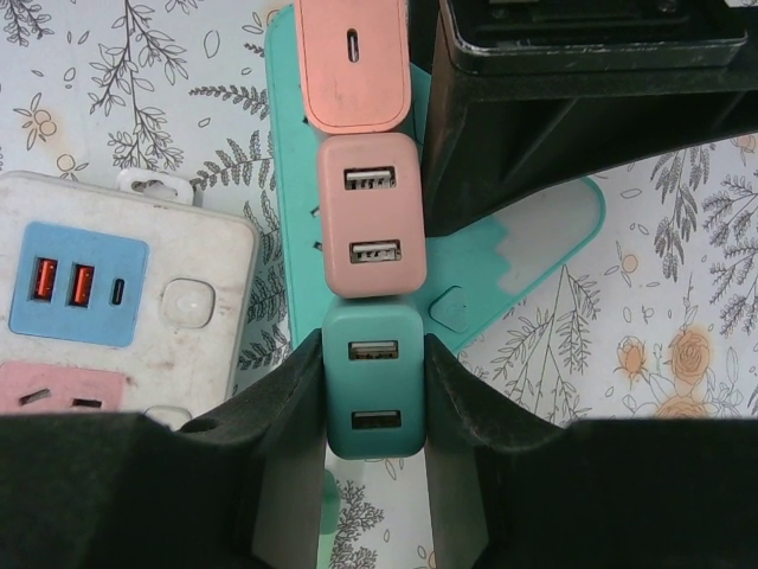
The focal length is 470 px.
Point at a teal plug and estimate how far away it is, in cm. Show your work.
Location: (372, 415)
Opposite edges: (372, 299), (376, 457)
Size in the image = sqrt((376 - 372)**2 + (457 - 299)**2) = 158 px
Real size ~ 4.1 cm
Depth = focal length * real size / size in the image = 470 * 4.1 / 158 = 12.2 cm
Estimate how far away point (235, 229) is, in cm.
15.2
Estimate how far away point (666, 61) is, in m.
0.08
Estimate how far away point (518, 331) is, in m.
0.22
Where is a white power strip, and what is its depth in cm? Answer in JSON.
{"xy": [119, 308], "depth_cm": 14.4}
